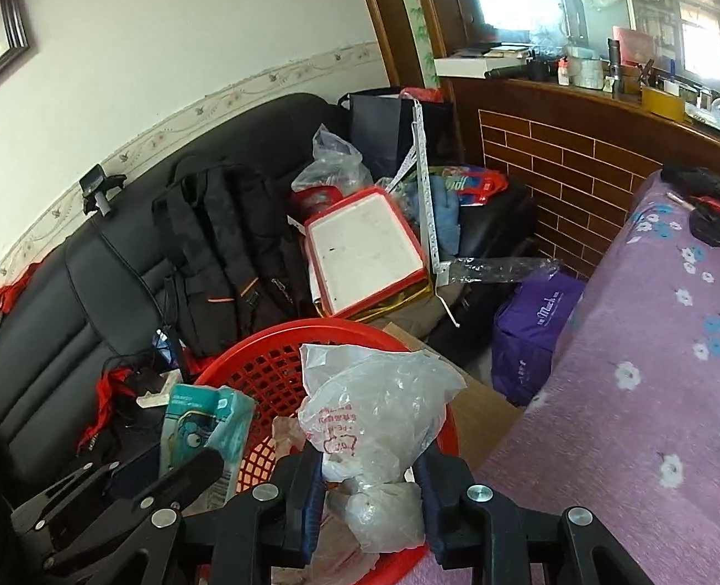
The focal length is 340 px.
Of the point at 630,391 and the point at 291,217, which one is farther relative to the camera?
the point at 291,217

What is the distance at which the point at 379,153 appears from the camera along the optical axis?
0.945 meters

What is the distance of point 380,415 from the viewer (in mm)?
96

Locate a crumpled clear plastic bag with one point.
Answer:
[374, 395]

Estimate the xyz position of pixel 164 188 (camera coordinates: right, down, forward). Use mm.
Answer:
(-466, -265, 695)

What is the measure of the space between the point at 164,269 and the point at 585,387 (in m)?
0.981

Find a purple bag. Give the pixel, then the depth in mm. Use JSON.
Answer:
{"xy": [532, 317], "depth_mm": 798}

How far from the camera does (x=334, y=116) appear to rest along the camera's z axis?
0.984 metres

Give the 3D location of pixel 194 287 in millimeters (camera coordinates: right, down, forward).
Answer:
(-392, -22, 739)

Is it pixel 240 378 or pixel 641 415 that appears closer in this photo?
pixel 641 415

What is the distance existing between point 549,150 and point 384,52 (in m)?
0.711

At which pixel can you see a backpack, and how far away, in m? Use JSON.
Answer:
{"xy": [230, 246], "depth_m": 0.675}

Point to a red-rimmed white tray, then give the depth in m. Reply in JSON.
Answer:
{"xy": [368, 251], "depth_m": 0.718}

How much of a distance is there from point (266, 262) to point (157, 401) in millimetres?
459

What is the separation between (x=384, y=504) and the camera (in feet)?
0.262

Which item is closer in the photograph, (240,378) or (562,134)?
(240,378)

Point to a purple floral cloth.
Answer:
(676,401)

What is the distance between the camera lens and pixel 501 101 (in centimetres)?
79.6

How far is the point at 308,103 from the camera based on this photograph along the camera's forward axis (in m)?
0.987

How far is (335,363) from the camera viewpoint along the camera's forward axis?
4.55 inches

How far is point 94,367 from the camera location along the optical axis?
0.762 meters

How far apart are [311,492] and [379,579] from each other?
101 millimetres

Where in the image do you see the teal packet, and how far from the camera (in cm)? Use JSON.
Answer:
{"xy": [195, 419], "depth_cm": 16.0}
